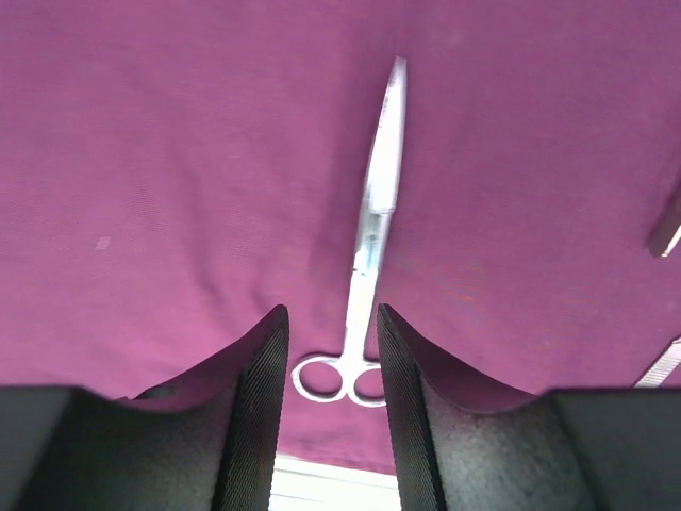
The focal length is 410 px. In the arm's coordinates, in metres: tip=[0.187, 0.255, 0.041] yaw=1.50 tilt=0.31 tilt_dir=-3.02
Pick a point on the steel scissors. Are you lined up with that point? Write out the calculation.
Steel scissors: at (372, 234)
Going straight down, the gripper lands at: (336, 274)
Gap right in the image ≈ 0.014 m
Gap up in the image ≈ 0.021 m
Image right, in the arm's axes = (cos(yaw), sin(yaw)) = (cos(1.50), sin(1.50)) = (0.071, 0.997)
Image up, in the arm's axes = (-sin(yaw), cos(yaw)) = (-0.997, 0.071)
Move = gap right * image right + gap up * image up = 0.014 * (0.071, 0.997) + 0.021 * (-0.997, 0.071) = (-0.020, 0.015) m
Target = tip + move = (0.187, 0.255) + (-0.020, 0.015) = (0.167, 0.270) m
Distance to move = sqrt((-0.020)^2 + 0.015^2) = 0.025 m
Lined up (within 0.02 m)? 0.025 >= 0.02, so no
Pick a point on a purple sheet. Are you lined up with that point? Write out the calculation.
Purple sheet: at (160, 160)
Going straight down, the gripper lands at: (336, 274)
Gap right in the image ≈ -0.063 m
Gap up in the image ≈ 0.048 m
Image right, in the arm's axes = (cos(yaw), sin(yaw)) = (cos(1.50), sin(1.50)) = (0.071, 0.997)
Image up, in the arm's axes = (-sin(yaw), cos(yaw)) = (-0.997, 0.071)
Move = gap right * image right + gap up * image up = -0.063 * (0.071, 0.997) + 0.048 * (-0.997, 0.071) = (-0.052, -0.059) m
Target = tip + move = (0.187, 0.255) + (-0.052, -0.059) = (0.135, 0.196) m
Distance to move = sqrt((-0.052)^2 + (-0.059)^2) = 0.079 m
Lined up (within 0.02 m)? 0.079 >= 0.02, so no
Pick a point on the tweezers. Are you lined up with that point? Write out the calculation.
Tweezers: at (665, 229)
Going straight down, the gripper lands at: (336, 274)
Gap right in the image ≈ 0.117 m
Gap up in the image ≈ 0.026 m
Image right, in the arm's axes = (cos(yaw), sin(yaw)) = (cos(1.50), sin(1.50)) = (0.071, 0.997)
Image up, in the arm's axes = (-sin(yaw), cos(yaw)) = (-0.997, 0.071)
Move = gap right * image right + gap up * image up = 0.117 * (0.071, 0.997) + 0.026 * (-0.997, 0.071) = (-0.018, 0.118) m
Target = tip + move = (0.187, 0.255) + (-0.018, 0.118) = (0.169, 0.373) m
Distance to move = sqrt((-0.018)^2 + 0.118^2) = 0.119 m
Lined up (within 0.02 m)? 0.119 >= 0.02, so no
